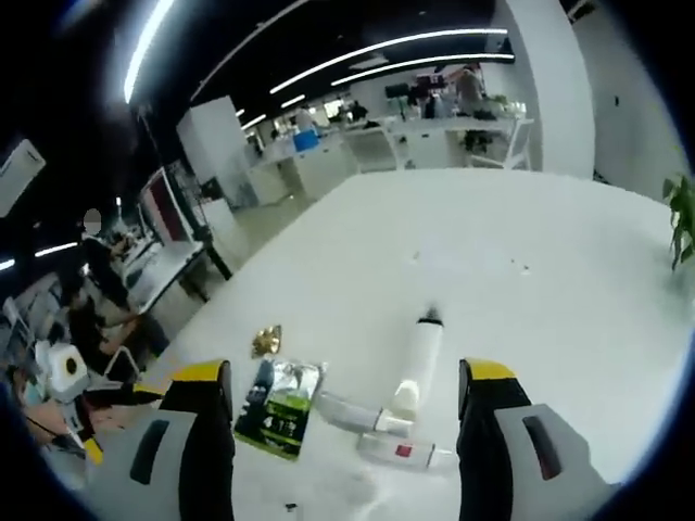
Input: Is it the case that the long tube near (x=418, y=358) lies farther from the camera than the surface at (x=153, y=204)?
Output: no
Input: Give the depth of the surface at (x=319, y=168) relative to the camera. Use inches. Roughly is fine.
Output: 105 in
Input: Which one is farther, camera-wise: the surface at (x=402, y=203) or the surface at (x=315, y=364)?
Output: the surface at (x=402, y=203)
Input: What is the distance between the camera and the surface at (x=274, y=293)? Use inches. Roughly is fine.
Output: 20 in
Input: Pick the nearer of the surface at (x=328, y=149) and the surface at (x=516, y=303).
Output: the surface at (x=516, y=303)
